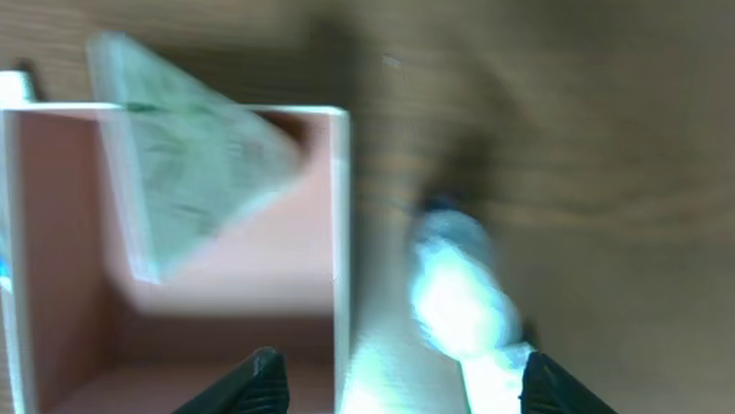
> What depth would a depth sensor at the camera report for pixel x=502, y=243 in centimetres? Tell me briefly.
The z-distance from the camera to pixel x=502, y=243 is 35.7 cm.
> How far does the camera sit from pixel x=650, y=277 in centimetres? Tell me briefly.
In this image, the depth of pixel x=650, y=277 is roughly 35.6 cm.
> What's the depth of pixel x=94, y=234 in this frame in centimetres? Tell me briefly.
The distance between the lens and pixel x=94, y=234 is 35.5 cm.
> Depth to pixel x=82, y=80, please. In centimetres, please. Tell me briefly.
The estimated depth of pixel x=82, y=80 from the camera is 35.6 cm.
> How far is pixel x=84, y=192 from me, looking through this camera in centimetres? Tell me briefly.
The depth of pixel x=84, y=192 is 34.3 cm.
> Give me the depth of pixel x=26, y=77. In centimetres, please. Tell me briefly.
Pixel x=26, y=77 has a depth from the camera of 35.2 cm.
